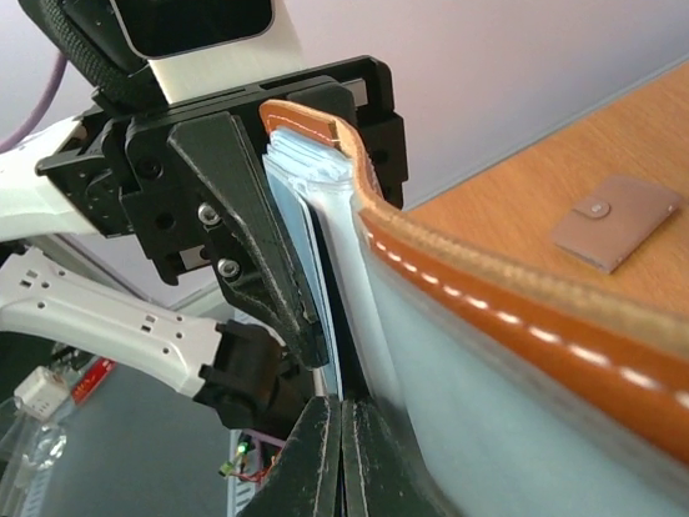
farther object (the spot at pixel (373, 142) | the spot at pixel (370, 214)):
spot at pixel (373, 142)
distance to the spot at pixel (130, 450) minus distance to the spot at pixel (350, 342) (cm):
57.1
depth of the spot at pixel (156, 199) (cm):
16.1
the spot at pixel (342, 311) depth (cm):
9.7
estimated depth of the spot at pixel (84, 286) (cm):
42.0
